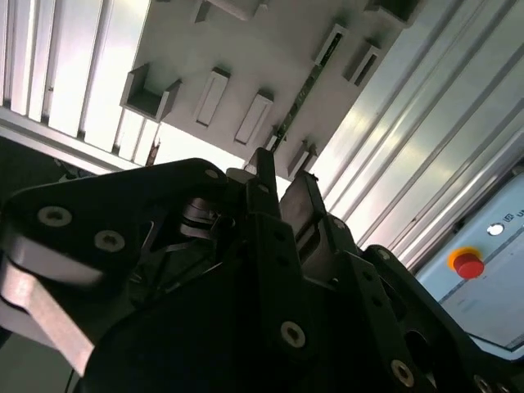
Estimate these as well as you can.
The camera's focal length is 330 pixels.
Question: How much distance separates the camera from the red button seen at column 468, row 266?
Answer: I'd estimate 36.5 cm.

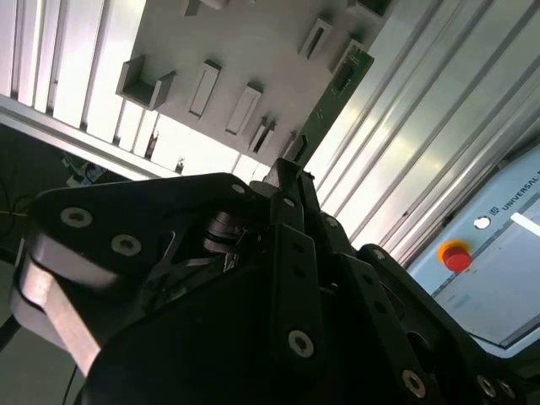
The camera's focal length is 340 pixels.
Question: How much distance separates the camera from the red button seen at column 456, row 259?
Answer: I'd estimate 38.4 cm.

